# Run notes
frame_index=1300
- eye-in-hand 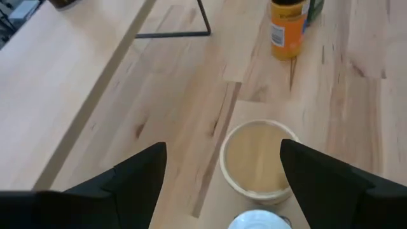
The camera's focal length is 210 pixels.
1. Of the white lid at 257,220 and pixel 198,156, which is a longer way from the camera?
pixel 198,156
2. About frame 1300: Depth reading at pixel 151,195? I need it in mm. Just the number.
91
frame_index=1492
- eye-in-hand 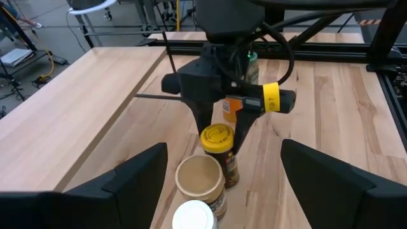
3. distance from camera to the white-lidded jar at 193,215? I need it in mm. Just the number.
220
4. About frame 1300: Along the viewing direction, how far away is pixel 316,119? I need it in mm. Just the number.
256
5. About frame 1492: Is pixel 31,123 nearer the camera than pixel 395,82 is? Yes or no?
yes
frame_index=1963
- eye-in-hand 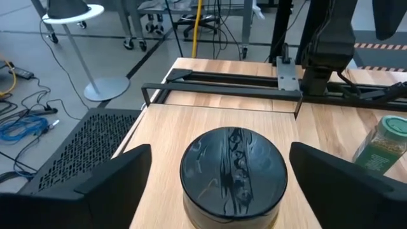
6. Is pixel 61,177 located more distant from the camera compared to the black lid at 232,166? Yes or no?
yes
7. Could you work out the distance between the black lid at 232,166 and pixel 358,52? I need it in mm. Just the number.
2607
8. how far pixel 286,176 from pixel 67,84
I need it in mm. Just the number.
2340
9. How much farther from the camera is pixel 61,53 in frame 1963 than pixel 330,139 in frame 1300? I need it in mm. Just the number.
2234
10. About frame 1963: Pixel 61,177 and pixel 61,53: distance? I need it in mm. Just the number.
2529
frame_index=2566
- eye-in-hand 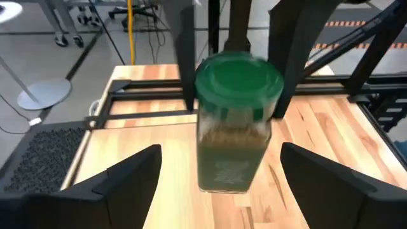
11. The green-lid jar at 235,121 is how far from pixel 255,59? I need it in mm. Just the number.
38
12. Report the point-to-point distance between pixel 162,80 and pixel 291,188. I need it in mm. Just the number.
613
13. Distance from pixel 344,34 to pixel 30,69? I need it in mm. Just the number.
3342
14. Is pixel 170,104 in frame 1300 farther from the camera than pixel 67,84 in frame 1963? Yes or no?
no
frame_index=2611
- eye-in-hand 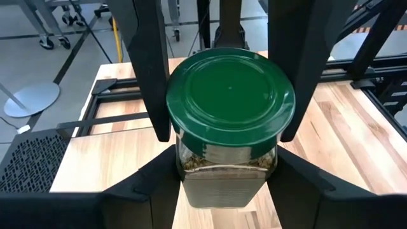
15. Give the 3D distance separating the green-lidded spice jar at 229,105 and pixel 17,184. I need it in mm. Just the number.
773
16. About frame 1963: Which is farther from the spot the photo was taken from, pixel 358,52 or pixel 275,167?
pixel 358,52
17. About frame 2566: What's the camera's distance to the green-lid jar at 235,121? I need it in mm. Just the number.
100
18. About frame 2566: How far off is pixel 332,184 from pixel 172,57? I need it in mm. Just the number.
2162
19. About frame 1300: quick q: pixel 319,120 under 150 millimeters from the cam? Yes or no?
no
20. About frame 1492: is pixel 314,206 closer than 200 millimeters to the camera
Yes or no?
yes
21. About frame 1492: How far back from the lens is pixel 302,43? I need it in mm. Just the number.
557
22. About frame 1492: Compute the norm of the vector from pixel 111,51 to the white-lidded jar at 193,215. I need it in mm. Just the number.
397
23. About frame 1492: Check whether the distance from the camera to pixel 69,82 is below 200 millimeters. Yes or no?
no
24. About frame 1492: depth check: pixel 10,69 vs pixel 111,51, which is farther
pixel 10,69
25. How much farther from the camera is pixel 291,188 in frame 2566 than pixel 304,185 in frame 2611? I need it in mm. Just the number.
29
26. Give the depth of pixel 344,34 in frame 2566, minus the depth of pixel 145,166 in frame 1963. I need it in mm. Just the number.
2245
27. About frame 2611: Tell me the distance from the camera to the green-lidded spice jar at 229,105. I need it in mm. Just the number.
67
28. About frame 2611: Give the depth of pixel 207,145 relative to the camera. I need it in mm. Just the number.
63
